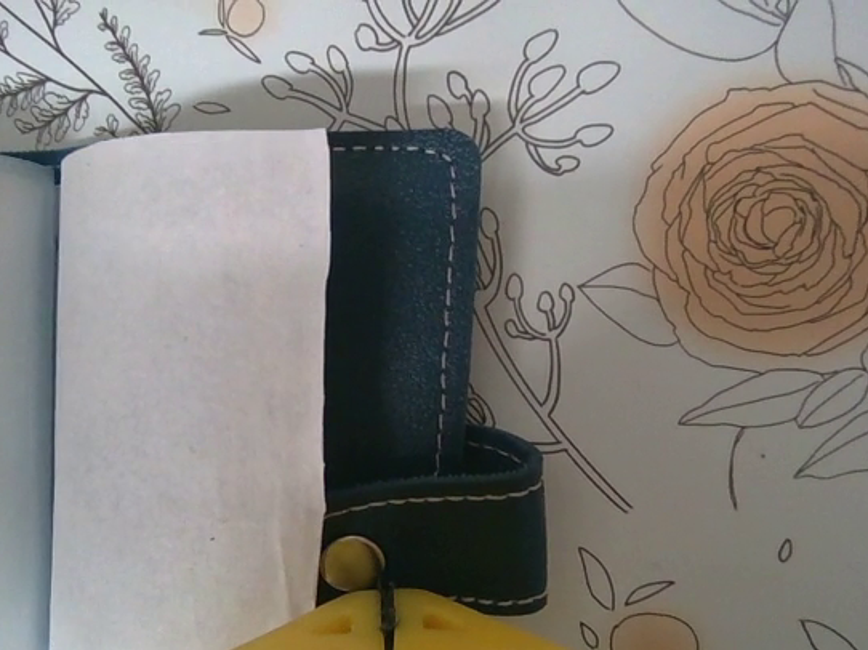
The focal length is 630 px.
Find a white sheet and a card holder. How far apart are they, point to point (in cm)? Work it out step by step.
White sheet: at (183, 402), depth ~ 8.4 cm
Card holder: at (401, 288), depth ~ 8.8 cm
Offset across the image ~ 3.3 cm
Depth offset = 8.8 - 8.4 = 0.4 cm
Total distance = sqrt(offset across the image**2 + depth offset**2) = sqrt(3.3**2 + 0.4**2) = 3.3 cm
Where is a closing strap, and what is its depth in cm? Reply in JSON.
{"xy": [454, 497], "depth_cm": 8.3}
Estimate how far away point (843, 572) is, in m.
0.09
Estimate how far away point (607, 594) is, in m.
0.10
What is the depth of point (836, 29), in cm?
8.4
